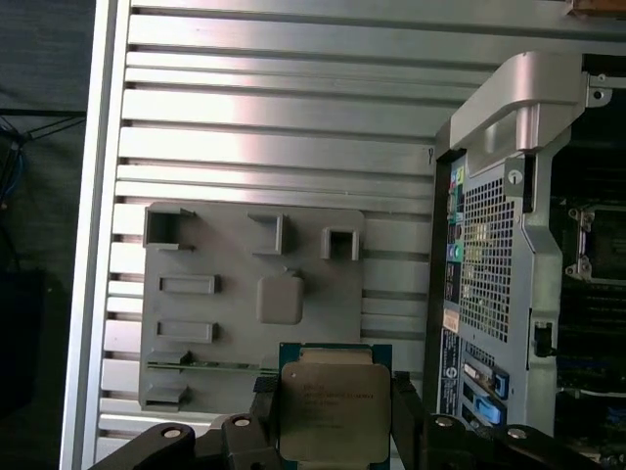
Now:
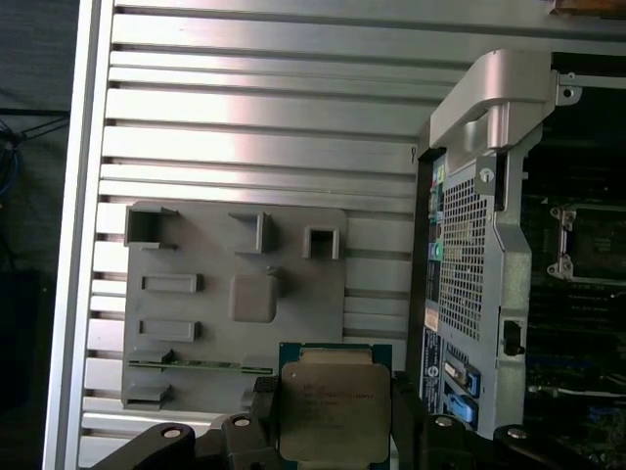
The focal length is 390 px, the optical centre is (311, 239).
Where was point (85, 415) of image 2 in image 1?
[102, 416]
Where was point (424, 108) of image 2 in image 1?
[439, 109]
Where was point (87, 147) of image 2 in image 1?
[104, 148]
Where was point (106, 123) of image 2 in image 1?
[122, 124]
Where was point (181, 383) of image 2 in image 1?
[199, 384]
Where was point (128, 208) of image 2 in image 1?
[146, 209]
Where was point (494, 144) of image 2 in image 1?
[523, 146]
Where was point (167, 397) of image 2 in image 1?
[185, 398]
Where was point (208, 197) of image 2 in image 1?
[225, 198]
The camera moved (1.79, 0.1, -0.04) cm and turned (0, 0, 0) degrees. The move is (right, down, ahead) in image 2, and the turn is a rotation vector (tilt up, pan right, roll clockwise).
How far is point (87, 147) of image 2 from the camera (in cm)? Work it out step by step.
Match in image 1: (104, 148)
Lens distortion: small
With the camera's turn undone = (104, 148) rotated by (0, 0, 0) degrees = (104, 148)
Parallax in x = 104 - 87 = 17 px
Pixels from centre = 104 - 311 = -207 px
Depth = (focal length * move right - pixels from centre * move ahead) / parallax = (390 * 1.79 - (-207) * (-0.04)) / 17 = (698.1 - 8.28) / 17 = 689.82 / 17 = 40.6 cm
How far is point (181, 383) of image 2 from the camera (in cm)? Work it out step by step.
Match in image 1: (199, 384)
Lens distortion: small
With the camera's turn undone = (199, 384) rotated by (0, 0, 0) degrees = (199, 384)
Parallax in x = 199 - 181 = 18 px
Pixels from centre = 199 - 311 = -112 px
Depth = (focal length * move right - pixels from centre * move ahead) / parallax = (390 * 1.79 - (-112) * (-0.04)) / 18 = (698.1 - 4.48) / 18 = 693.62 / 18 = 38.5 cm
